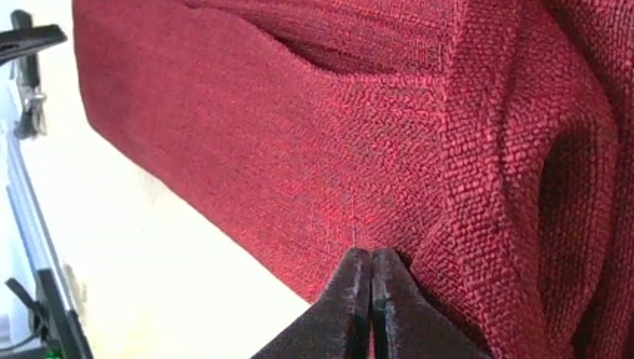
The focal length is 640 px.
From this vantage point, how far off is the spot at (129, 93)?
approx. 26.5 centimeters
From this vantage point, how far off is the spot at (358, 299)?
approx. 10.9 centimeters
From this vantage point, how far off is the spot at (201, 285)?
approx. 27.2 centimeters
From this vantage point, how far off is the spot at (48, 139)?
approx. 52.3 centimeters
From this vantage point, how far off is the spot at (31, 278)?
approx. 64.3 centimeters
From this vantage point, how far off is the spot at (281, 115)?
approx. 17.3 centimeters
